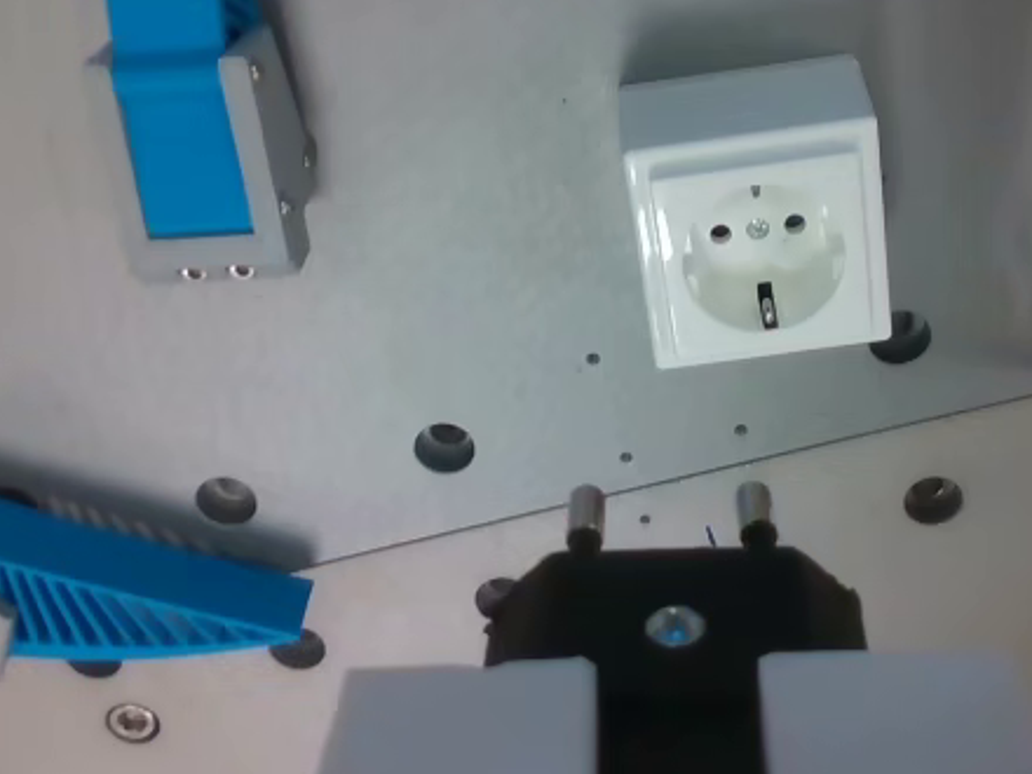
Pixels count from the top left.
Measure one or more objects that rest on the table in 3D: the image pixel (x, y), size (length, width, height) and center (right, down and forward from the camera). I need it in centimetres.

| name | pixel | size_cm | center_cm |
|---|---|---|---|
| white power socket | [756, 195] | [6.1, 6.0, 4.9] | [6.1, -4.7, 36.0] |

